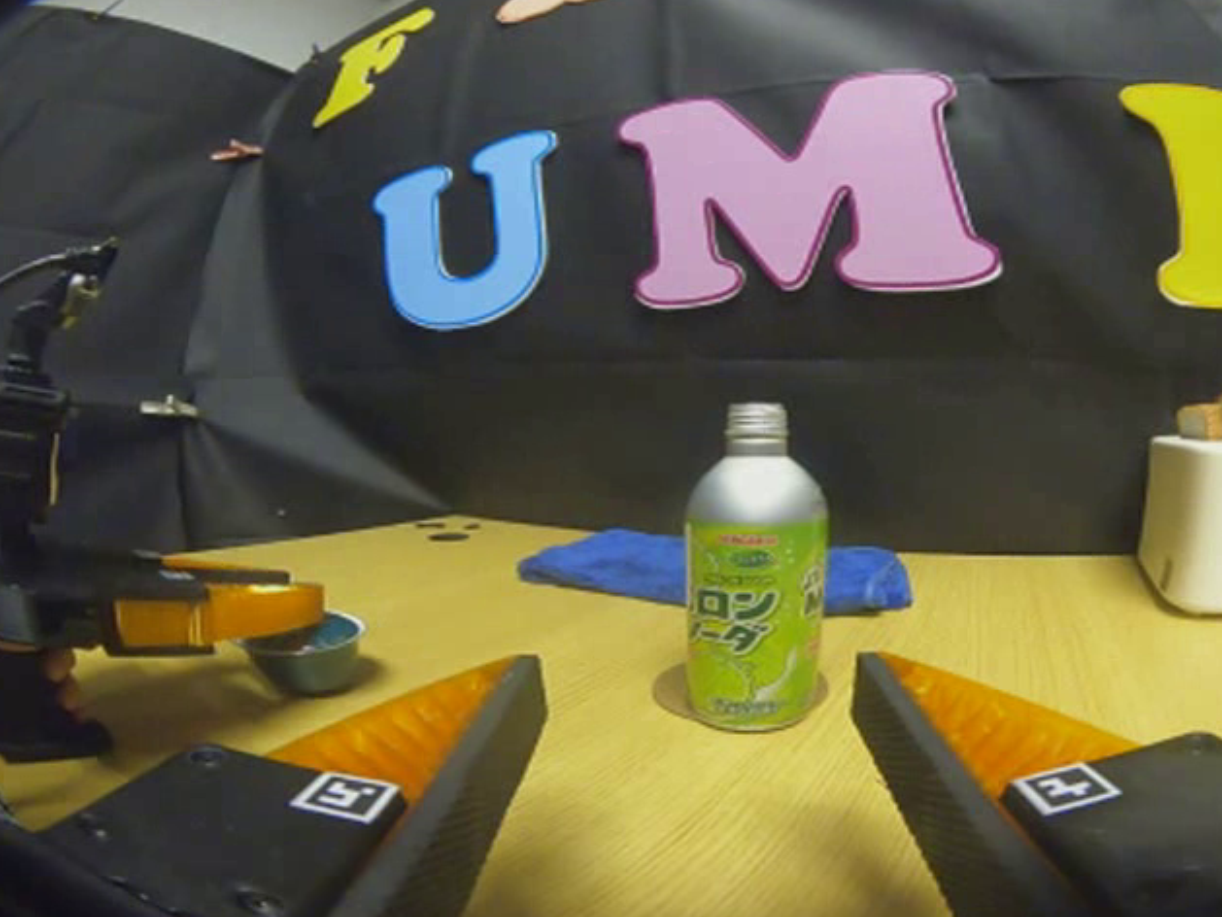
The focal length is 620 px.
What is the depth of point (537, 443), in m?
0.76
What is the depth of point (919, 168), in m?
0.54
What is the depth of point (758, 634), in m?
0.26
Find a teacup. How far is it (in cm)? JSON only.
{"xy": [311, 659], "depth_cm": 27.2}
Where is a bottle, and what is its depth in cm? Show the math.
Position in the image: (756, 579)
Edges: (684, 567), (828, 567)
Span in pixels = 828 - 684 = 144 px
Real span: about 6.5 cm
Distance = focal length * real span / span in pixels = 620 * 6.5 / 144 = 28.0 cm
